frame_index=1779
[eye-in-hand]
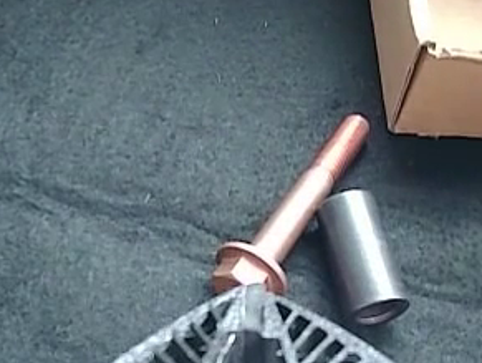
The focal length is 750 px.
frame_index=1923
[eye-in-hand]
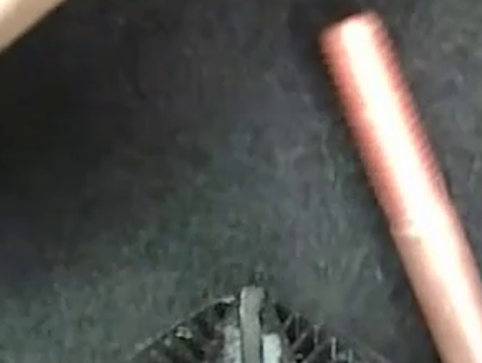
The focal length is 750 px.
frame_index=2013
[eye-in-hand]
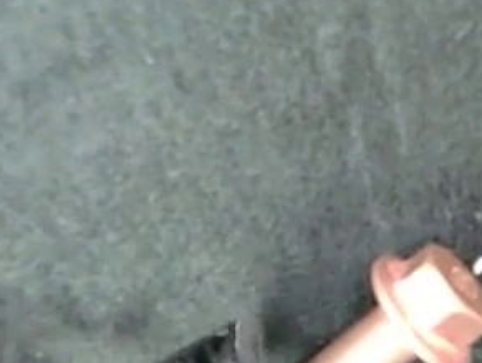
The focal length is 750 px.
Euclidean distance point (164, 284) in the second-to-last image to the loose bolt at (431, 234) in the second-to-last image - 5.8 centimetres.
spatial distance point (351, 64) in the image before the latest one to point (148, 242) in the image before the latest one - 5.7 centimetres.
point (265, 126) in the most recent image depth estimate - 12.2 centimetres.
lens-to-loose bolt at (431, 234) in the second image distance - 13.7 centimetres.
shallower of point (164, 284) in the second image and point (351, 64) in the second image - Point (351, 64) in the second image.
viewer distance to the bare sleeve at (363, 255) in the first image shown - 21.2 centimetres.
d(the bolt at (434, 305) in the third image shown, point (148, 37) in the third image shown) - 6.3 centimetres.
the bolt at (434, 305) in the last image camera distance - 11.9 centimetres.
